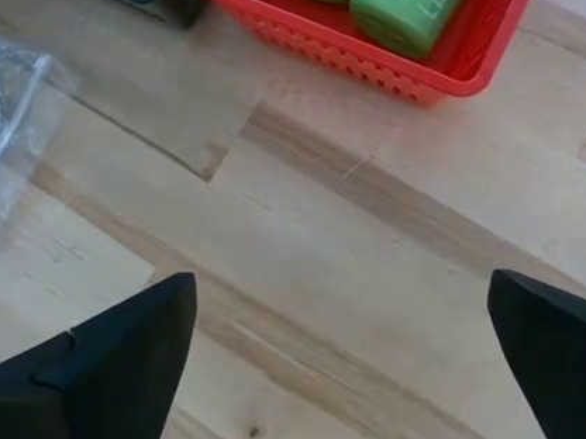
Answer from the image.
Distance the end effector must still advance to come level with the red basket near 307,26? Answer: approximately 2.5 inches
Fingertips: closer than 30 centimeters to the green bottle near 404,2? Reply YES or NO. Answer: YES
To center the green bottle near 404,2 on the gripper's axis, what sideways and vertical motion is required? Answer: 1.0 inches to the right / 2.8 inches up
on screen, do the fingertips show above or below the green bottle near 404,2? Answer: below
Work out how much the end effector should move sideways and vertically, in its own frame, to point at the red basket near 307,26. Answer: 0.4 inches to the left / 2.4 inches up
